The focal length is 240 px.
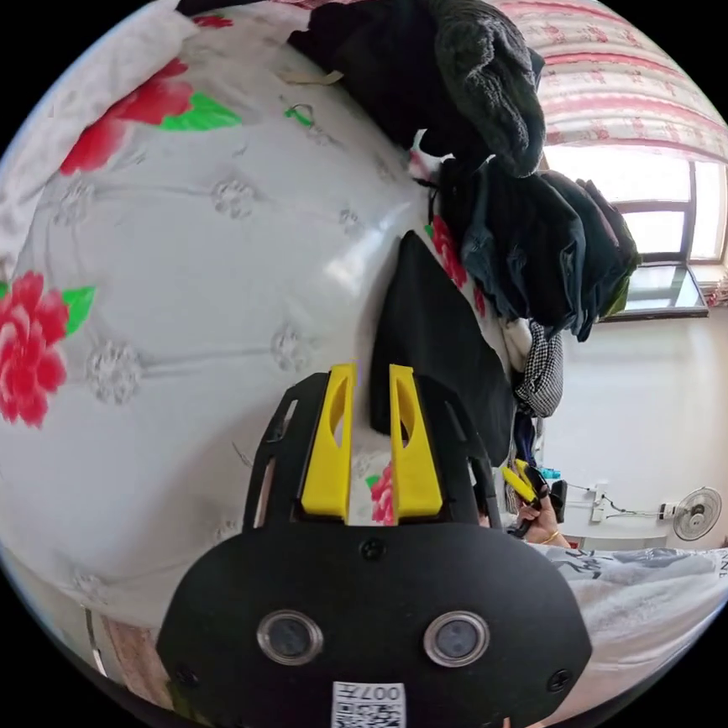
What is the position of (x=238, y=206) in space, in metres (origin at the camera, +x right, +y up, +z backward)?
(-0.122, 0.148, -0.178)

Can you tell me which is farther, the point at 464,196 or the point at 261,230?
the point at 464,196

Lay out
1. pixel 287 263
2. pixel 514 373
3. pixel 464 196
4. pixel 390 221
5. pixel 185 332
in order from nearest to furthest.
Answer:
pixel 185 332, pixel 287 263, pixel 390 221, pixel 464 196, pixel 514 373

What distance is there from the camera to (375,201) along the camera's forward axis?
0.325 metres

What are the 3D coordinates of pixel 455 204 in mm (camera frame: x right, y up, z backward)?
(226, 406, -491)

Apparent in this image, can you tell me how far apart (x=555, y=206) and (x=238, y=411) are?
71.3 centimetres

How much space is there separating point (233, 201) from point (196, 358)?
0.149 meters

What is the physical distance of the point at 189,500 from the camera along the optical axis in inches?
5.34

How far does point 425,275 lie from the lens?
36.6cm

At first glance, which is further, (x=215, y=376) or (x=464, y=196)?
(x=464, y=196)

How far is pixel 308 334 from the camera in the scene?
0.234 meters

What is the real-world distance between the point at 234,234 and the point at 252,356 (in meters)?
0.113

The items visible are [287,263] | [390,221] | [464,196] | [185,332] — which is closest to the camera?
[185,332]

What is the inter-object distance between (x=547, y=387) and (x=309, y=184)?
99.7cm

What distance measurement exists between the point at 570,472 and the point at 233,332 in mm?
2867

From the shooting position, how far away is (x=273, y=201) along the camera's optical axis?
8.03 inches

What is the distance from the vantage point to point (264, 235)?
20.0 cm

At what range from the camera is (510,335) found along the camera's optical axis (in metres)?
0.785

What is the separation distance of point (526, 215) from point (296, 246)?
0.542m

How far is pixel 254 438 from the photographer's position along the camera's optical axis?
185mm

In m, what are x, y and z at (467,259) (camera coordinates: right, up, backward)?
(0.261, 0.270, -0.535)

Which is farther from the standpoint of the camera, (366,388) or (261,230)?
(366,388)

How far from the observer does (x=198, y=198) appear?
150mm
